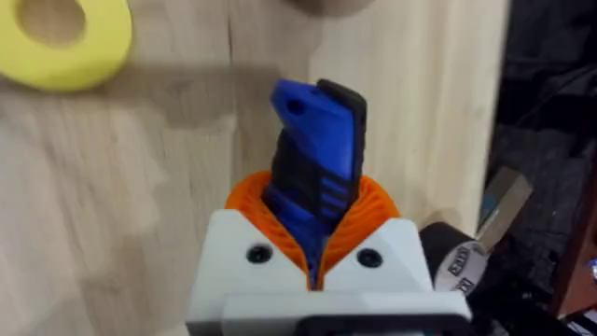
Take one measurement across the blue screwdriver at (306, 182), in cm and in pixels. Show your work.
Physical size ≈ 4.2 cm
Endpoints: (270, 180), (358, 187)
Size in pixels = sqrt((358 - 270)^2 + (187 - 180)^2) = 88 px
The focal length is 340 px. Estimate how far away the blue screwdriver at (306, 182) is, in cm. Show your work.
Distance from the camera = focal length * physical size / size in pixels = 340 * 4.2 / 88 = 16.2 cm
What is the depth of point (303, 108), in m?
0.153
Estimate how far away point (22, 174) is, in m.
0.237
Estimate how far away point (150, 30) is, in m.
0.247
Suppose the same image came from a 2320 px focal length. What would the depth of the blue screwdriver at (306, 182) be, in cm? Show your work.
Distance from the camera = focal length * physical size / size in pixels = 2320 * 4.2 / 88 = 110.7 cm
